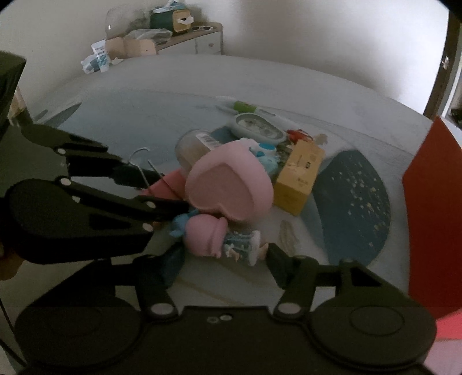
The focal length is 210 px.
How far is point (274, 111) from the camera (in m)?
0.336
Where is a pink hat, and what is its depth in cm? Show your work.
Pixel: (202, 235)
Opposite edges: (201, 256), (209, 214)
Size in pixels = sqrt((209 - 201)**2 + (256 - 214)**2) = 43 px
Real size ~ 2.8 cm
Distance from the camera = focal length * real size / size in pixels = 210 * 2.8 / 43 = 13.7 cm
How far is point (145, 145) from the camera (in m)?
0.278
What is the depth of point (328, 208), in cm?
20.6
